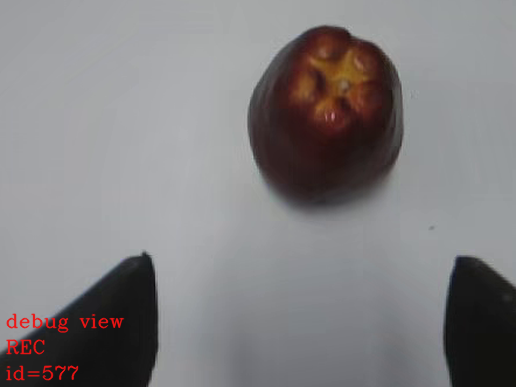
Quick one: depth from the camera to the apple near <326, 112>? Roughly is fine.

~21 centimetres

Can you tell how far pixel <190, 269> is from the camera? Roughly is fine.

~29 centimetres

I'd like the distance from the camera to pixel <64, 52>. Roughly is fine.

~30 centimetres

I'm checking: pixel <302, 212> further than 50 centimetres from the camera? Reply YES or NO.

NO

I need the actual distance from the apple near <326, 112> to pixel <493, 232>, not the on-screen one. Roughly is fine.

~13 centimetres

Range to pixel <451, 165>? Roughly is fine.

~29 centimetres

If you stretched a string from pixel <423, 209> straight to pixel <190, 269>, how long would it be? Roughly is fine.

~12 centimetres

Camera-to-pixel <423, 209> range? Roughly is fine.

~29 centimetres

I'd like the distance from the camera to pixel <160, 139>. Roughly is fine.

~29 centimetres

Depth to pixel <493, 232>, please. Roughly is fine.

~29 centimetres

